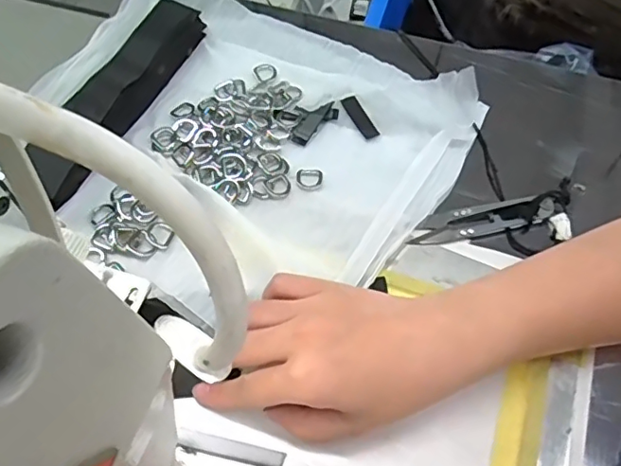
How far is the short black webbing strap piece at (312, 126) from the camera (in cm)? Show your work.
Edges: (331, 102), (297, 144)
Actual size ≈ 4.2 cm
Size in pixels = √((331 - 297)² + (144 - 102)²) = 54 px
Focal length ≈ 560 px
Distance = focal length · actual size / size in pixels = 560 · 4.2 / 54 = 43.6 cm
